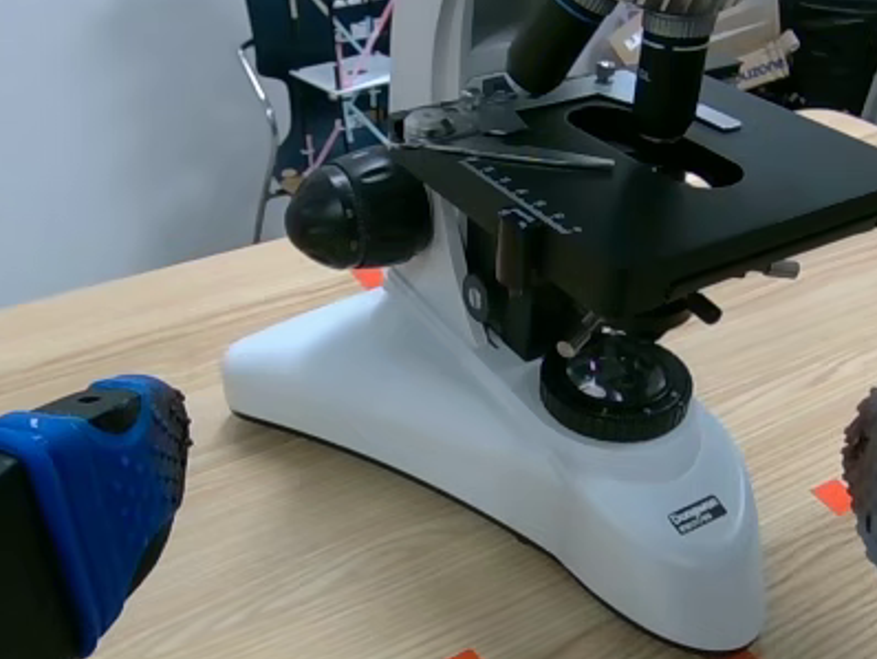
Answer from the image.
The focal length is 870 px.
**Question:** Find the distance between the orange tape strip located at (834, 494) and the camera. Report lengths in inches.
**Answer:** Roughly 17.0 inches

